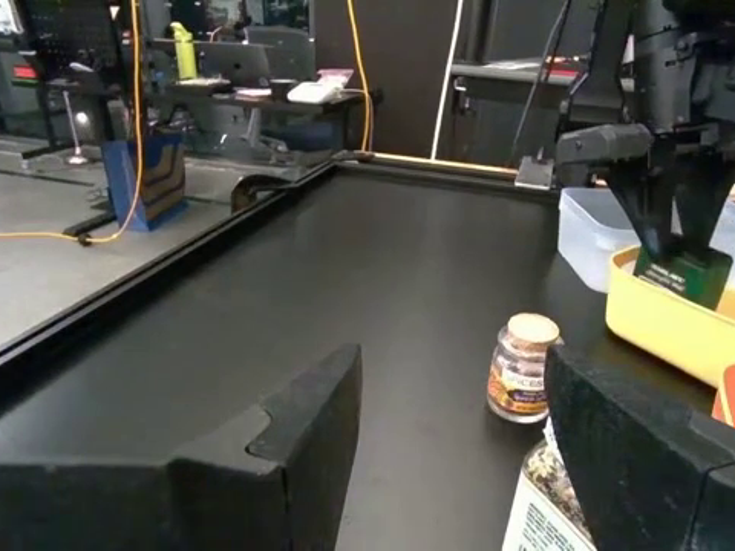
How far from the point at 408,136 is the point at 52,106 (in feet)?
10.360

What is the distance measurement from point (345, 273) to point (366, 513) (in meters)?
0.268

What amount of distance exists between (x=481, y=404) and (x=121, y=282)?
30.9 cm

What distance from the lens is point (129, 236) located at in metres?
2.832

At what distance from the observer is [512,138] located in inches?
42.87

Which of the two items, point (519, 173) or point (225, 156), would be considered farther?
point (225, 156)

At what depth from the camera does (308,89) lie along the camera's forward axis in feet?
7.407

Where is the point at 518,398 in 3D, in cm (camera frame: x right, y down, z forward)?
(9.1, 7.4, 29.2)

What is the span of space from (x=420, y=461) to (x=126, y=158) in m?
2.939

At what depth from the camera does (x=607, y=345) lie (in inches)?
15.04

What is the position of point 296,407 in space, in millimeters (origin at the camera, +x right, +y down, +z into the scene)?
(-10, 19, 73)

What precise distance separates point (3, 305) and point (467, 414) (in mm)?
2427

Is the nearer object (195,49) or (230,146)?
(195,49)

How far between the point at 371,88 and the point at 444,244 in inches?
90.68

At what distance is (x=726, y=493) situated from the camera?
0.051 meters

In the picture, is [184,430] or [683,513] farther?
[184,430]

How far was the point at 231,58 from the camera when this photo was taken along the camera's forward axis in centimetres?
242.6

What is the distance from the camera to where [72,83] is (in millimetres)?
2584

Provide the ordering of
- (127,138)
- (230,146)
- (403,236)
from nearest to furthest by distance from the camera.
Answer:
(403,236) → (127,138) → (230,146)

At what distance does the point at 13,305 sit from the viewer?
2149 mm

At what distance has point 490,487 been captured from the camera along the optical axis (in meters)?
0.262

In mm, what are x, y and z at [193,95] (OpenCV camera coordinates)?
(-783, -813, 2286)

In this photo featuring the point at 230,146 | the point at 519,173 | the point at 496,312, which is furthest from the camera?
the point at 230,146
